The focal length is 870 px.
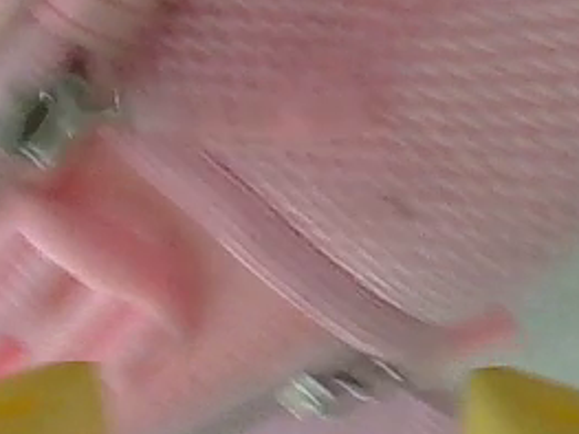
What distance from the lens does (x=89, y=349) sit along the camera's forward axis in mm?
138

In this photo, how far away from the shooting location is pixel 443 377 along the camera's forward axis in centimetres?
17.9

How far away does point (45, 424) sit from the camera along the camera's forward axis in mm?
82

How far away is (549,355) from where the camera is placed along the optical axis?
173mm

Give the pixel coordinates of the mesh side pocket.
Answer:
[498, 53]
